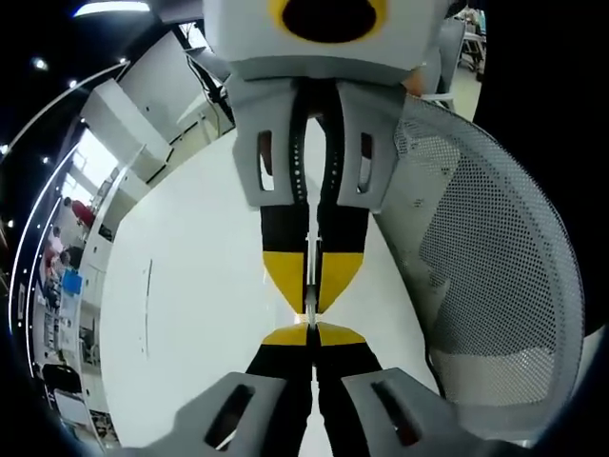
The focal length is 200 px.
Need depth of the white tabletop at (190, 286) from the camera.
35.8 cm

If I'm looking through this camera, how far away is the surface at (245, 275)?
32.5 cm

How far does the surface at (275, 134) lie from the point of view of this shot?
8.3 cm

